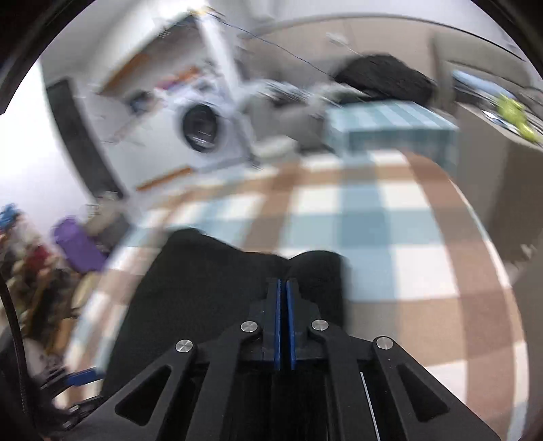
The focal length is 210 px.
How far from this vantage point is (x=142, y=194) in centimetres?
240.3

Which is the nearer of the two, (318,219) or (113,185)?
(318,219)

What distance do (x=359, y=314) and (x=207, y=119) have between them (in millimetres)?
1970

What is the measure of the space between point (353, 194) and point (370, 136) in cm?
65.2

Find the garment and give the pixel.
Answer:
[210,291]

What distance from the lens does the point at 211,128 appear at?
1.668 meters

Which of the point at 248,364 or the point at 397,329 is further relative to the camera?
the point at 397,329

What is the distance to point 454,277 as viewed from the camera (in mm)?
146

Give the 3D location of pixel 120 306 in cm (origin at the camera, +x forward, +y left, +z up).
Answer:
(25.4, 26.6, -12.0)

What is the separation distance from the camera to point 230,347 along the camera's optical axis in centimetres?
6.4

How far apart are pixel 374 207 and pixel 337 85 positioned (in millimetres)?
1356

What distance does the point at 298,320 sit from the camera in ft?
0.268

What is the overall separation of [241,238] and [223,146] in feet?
6.080

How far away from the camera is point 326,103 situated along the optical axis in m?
1.161

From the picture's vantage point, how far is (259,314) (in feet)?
0.277

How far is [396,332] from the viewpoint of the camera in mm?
138

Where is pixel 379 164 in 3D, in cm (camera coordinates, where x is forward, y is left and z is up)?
(31.9, -17.5, 12.3)

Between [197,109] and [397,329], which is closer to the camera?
[397,329]
